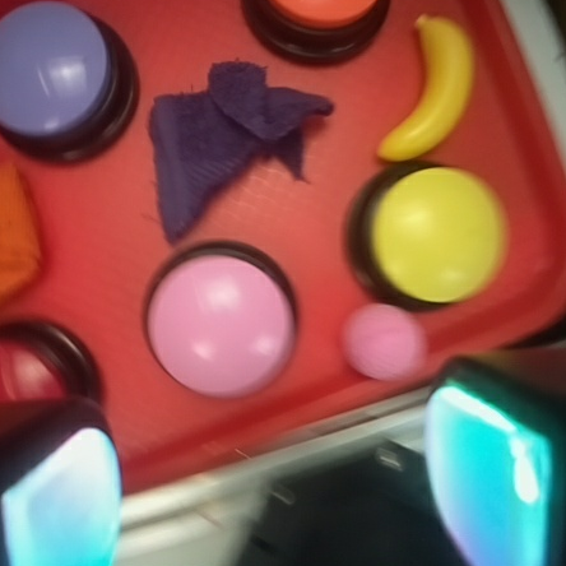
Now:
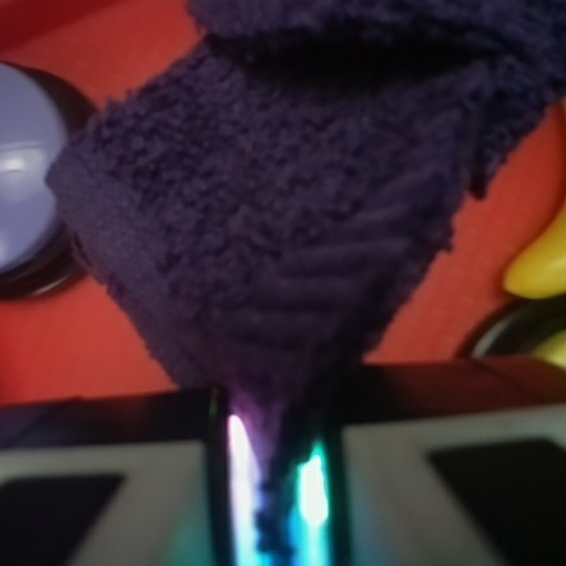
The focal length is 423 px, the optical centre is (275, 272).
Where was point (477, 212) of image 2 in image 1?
[369, 107]
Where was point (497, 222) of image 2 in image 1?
[382, 114]
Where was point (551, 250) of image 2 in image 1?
[409, 125]
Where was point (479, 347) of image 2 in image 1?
[365, 189]
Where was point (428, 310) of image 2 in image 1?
[335, 169]
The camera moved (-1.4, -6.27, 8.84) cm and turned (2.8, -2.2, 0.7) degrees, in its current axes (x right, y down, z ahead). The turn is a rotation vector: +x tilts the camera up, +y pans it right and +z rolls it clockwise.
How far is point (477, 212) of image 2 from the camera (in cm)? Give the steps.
Match in image 1: (369, 107)
Lens distortion: small
Corrected for the turn = (369, 107) rotated by (-2.8, 2.2, -0.7) degrees = (382, 128)
Parallax in x = 382 − 477 = -95 px
Pixels from centre = 382 − 275 = 107 px
Depth = (focal length × move right − pixels from centre × move ahead) ÷ parallax = (423 × (-1.4) − 107 × 8.84) ÷ (-95) = (-592.2 − 945.88) ÷ (-95) = -1538.08 ÷ (-95) = 16.2 cm
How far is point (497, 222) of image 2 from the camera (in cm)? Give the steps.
Match in image 1: (382, 114)
Lens distortion: small
Corrected for the turn = (382, 114) rotated by (-2.8, 2.2, -0.7) degrees = (396, 134)
Parallax in x = 396 − 497 = -101 px
Pixels from centre = 396 − 275 = 121 px
Depth = (focal length × move right − pixels from centre × move ahead) ÷ parallax = (423 × (-1.4) − 121 × 8.84) ÷ (-101) = (-592.2 − 1069.64) ÷ (-101) = -1661.84 ÷ (-101) = 16.5 cm
